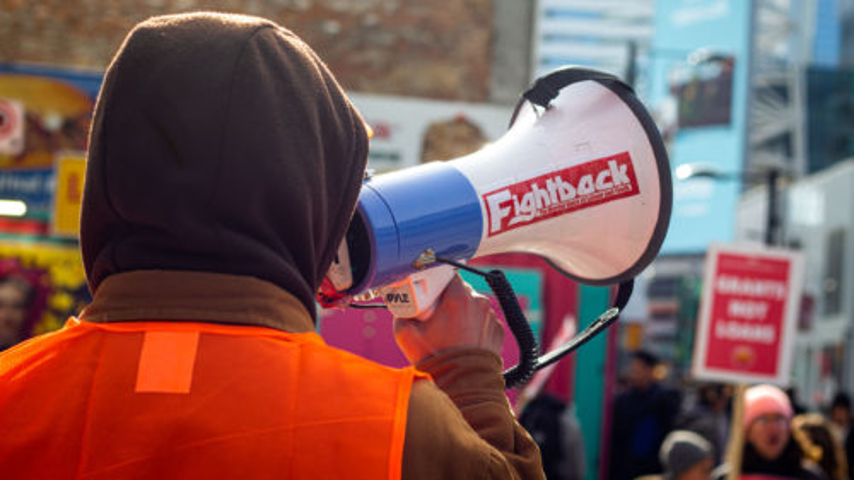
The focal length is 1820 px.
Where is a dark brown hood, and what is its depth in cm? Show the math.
Location: (221, 154)
Edges: (91, 147), (364, 164)
Span in pixels = sqrt((364 - 91)**2 + (164 - 147)**2) = 274 px
Real span ~ 27.6 cm
Depth = focal length * real span / span in pixels = 1820 * 27.6 / 274 = 183.3 cm
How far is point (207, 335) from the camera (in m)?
1.83
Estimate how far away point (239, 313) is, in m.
1.83
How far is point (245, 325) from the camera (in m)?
1.83
